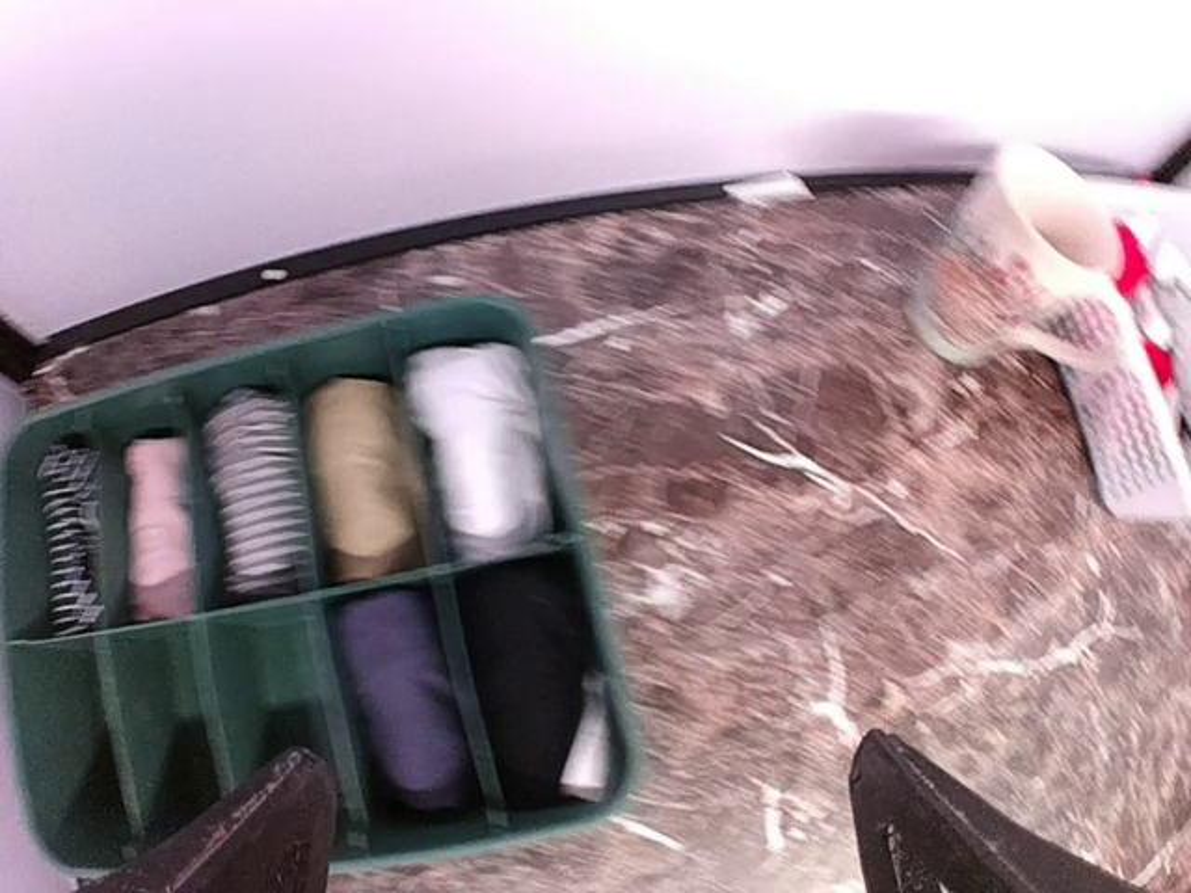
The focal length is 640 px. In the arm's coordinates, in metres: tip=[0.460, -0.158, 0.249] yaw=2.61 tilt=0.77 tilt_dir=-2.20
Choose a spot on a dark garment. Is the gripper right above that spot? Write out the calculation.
Dark garment: at (391, 640)
Where the gripper would land: (556, 718)
Gap right in the picture ≈ -0.071 m
Gap up in the picture ≈ 0.031 m
Picture right, in the arm's axes = (cos(yaw), sin(yaw)) = (cos(2.61), sin(2.61)) = (-0.862, 0.507)
Picture up, in the arm's axes = (-sin(yaw), cos(yaw)) = (-0.507, -0.862)
Move = gap right × picture right + gap up × picture up = -0.071 × (-0.862, 0.507) + 0.031 × (-0.507, -0.862) = (0.045, -0.063) m
Goal = tip + move = (0.460, -0.158) + (0.045, -0.063) = (0.505, -0.221) m
Distance to move = √(0.045² + (-0.063)²) = 0.077 m
Lined up (within 0.02 m)? 0.077 ≥ 0.02, so no
